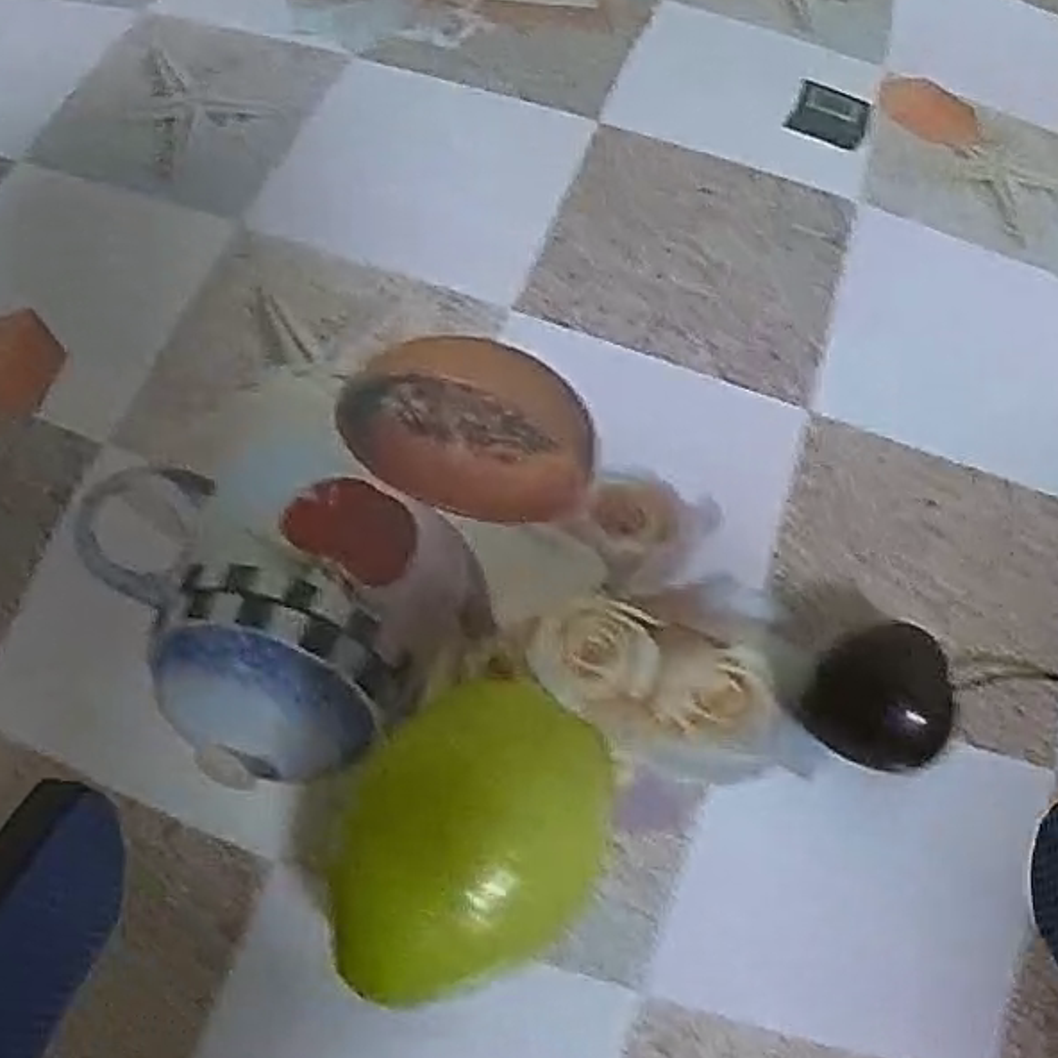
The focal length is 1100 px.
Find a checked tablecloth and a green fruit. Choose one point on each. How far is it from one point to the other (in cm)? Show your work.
Checked tablecloth: pixel (926, 461), depth ≈ 22.4 cm
Green fruit: pixel (474, 864), depth ≈ 14.7 cm
Gap across the image ≈ 10.5 cm
Depth gap = 22.4 - 14.7 = 7.7 cm
Distance = √(gap across the image² + depth gap²) = √(10.5² + 7.7²) = 13.0 cm
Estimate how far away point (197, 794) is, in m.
0.179
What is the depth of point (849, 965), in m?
0.173
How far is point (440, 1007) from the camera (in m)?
0.165
